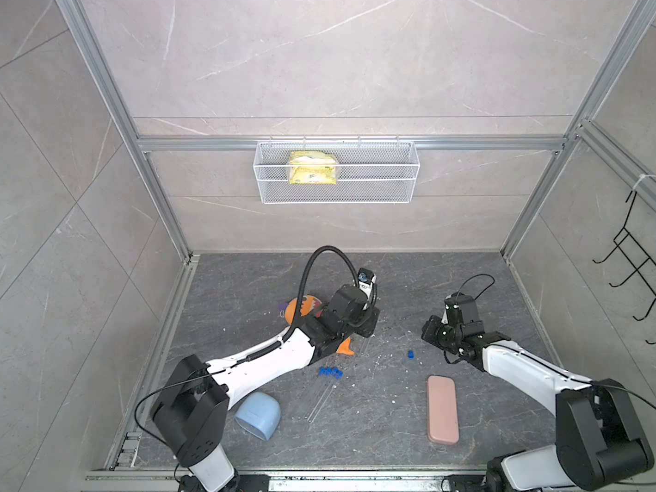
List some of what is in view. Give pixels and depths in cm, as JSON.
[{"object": "pink rectangular case", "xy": [441, 395], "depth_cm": 87.1}, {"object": "white wire basket", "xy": [392, 176], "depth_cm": 90.3}]
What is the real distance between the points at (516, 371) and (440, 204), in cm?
68.4
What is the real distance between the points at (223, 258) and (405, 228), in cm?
66.5
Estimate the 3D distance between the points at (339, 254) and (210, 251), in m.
0.746
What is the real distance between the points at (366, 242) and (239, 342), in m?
0.565
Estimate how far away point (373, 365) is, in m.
0.955
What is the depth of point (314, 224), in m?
1.176
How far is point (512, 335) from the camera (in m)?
1.029
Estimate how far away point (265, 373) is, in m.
0.517
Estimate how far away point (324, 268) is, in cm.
119.0
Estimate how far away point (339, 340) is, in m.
0.630
